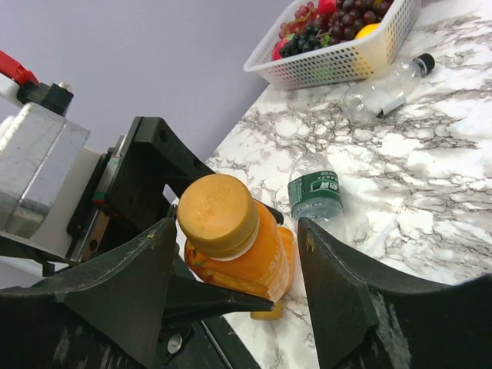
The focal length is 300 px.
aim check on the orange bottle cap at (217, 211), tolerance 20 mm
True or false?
True
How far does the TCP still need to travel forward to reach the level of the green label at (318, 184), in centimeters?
About 19.3 cm
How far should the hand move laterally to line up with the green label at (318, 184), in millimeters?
Right 107 mm
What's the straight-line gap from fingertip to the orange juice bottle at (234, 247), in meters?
About 0.012 m
